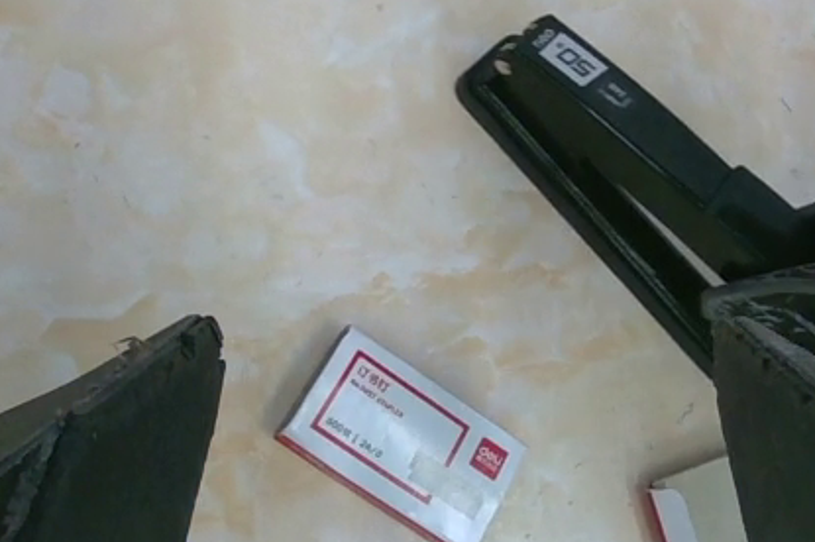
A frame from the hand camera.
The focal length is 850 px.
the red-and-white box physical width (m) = 0.038
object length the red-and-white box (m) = 0.068
